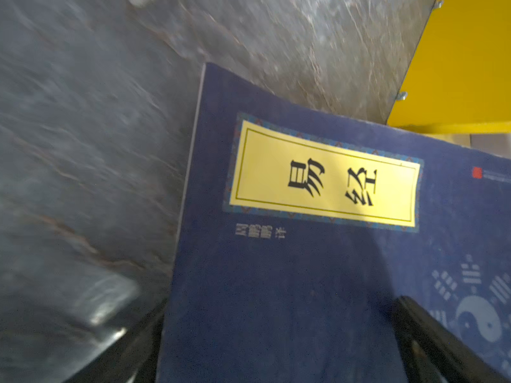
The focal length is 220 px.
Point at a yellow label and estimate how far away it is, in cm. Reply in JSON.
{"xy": [294, 174], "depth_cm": 8.9}
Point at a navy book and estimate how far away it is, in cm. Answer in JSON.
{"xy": [337, 214], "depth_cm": 9.4}
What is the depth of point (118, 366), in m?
0.06
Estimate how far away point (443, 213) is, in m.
0.11
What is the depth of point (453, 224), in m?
0.11
